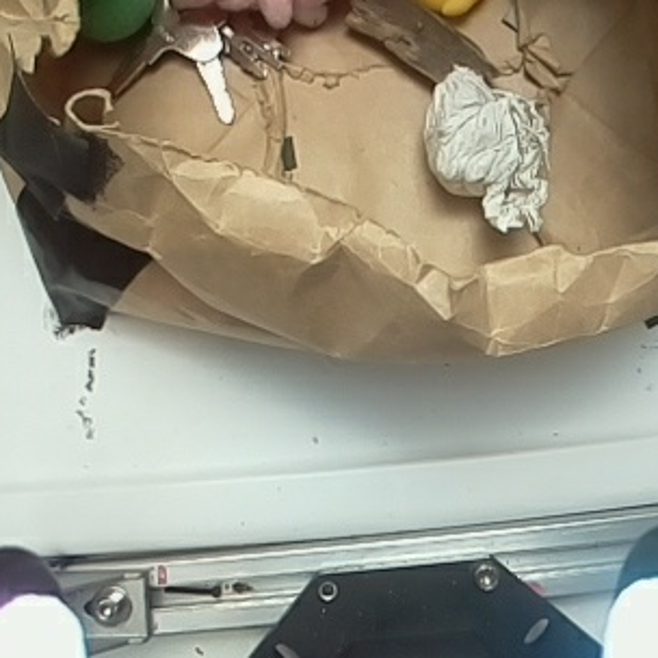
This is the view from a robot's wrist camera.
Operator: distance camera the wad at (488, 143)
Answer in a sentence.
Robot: The camera is separated from the wad at (488, 143) by 25.9 centimetres.
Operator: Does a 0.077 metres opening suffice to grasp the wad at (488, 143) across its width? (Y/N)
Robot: Y
